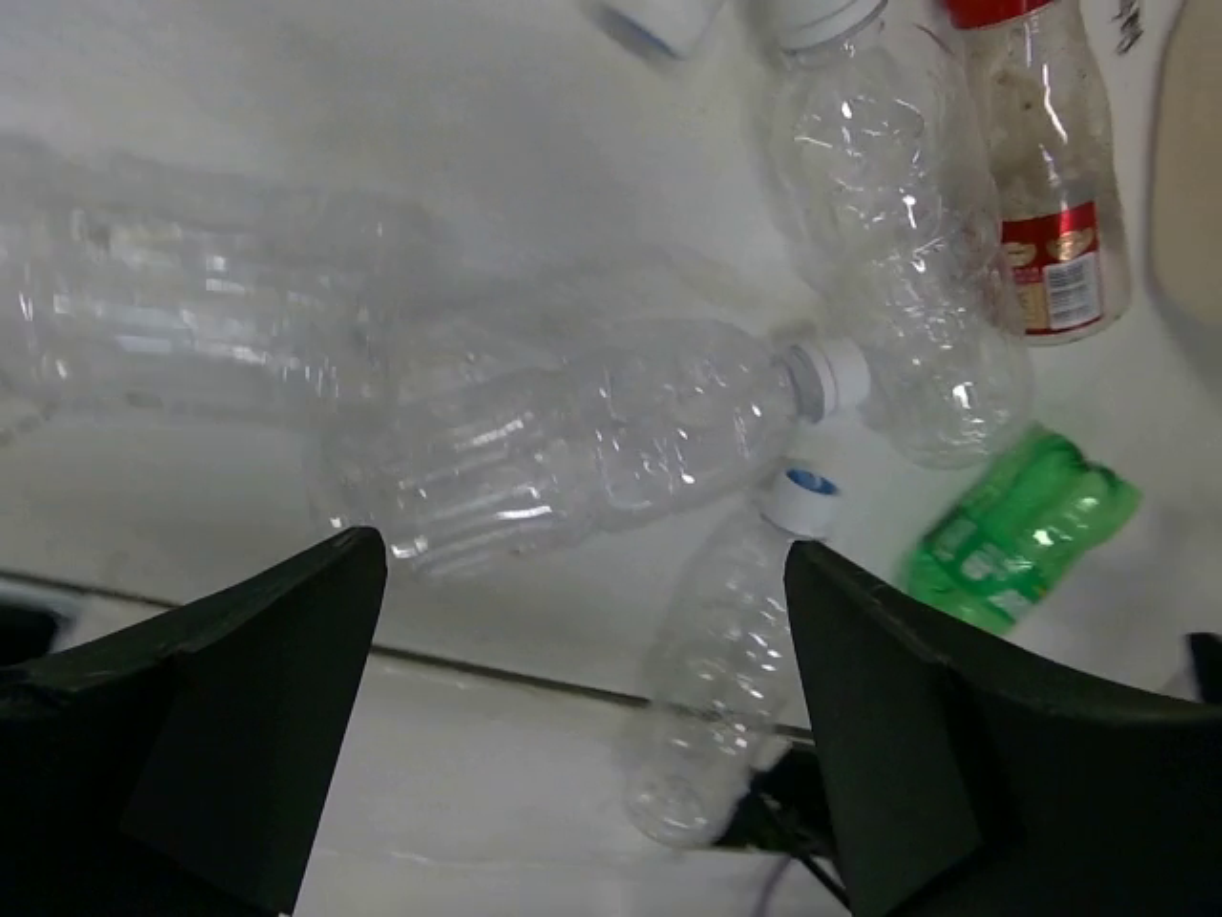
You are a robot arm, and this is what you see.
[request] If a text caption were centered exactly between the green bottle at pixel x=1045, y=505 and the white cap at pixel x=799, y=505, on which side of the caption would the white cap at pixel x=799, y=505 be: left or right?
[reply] left
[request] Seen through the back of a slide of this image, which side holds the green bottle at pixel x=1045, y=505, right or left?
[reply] left
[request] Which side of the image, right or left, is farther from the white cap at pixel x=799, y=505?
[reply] left
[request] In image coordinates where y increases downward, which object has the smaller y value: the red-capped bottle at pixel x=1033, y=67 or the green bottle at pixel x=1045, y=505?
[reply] the red-capped bottle
